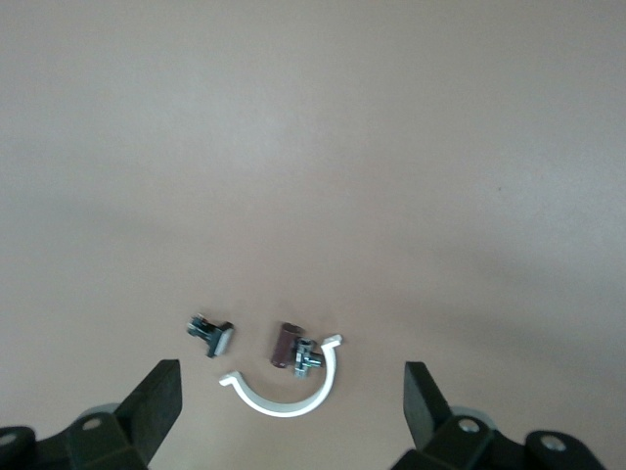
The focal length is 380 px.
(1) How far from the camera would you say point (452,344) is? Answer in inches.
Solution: Roughly 21.7 inches.
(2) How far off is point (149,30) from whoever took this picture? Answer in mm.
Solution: 539 millimetres from the camera.
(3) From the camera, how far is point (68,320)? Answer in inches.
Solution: Estimated at 24.6 inches.
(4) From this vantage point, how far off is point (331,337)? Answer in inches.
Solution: About 22.3 inches from the camera.
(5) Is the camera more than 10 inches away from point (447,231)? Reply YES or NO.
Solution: YES.
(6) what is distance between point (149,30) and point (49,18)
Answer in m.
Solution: Around 0.155 metres.
